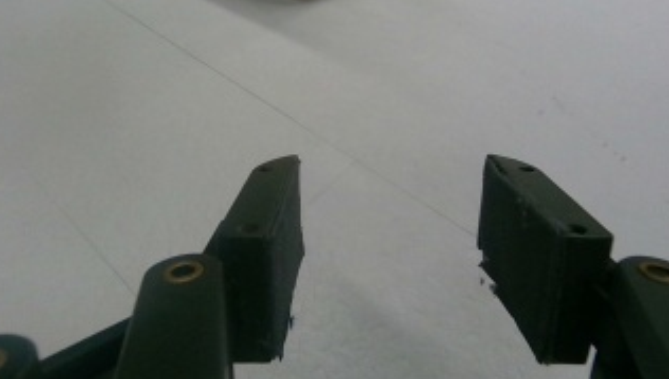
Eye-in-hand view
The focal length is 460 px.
What distance separates the spot at pixel [401, 37] from the camera? Answer: 23.9 cm
Would you say the spot at pixel [369, 100] sits under 10 cm away from the camera? Answer: no
Depth estimate for the spot at pixel [627, 119], please. Answer: 19.5 cm
Which of the spot at pixel [477, 106] or the spot at pixel [386, 5] is the shorter distance from the camera? Answer: the spot at pixel [477, 106]
How far does the camera sit from the spot at pixel [636, 337]? Answer: 6.0 cm
Find the depth of the spot at pixel [9, 318]. Answer: 15.4 cm
